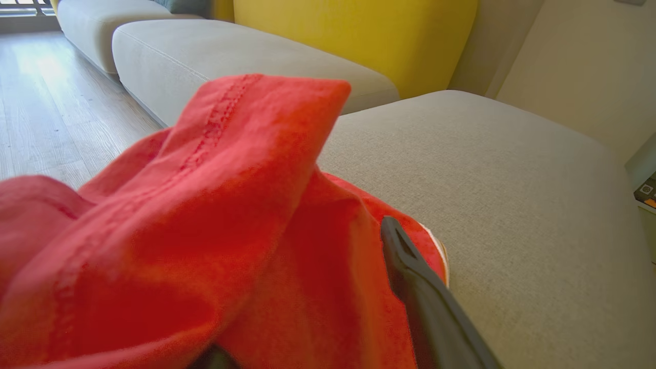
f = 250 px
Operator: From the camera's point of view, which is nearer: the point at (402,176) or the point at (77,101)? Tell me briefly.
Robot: The point at (402,176) is the nearer one.
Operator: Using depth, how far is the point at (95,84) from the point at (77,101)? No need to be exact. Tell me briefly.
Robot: Around 226 millimeters.
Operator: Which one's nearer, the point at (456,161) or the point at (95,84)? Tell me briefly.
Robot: The nearer one is the point at (456,161).
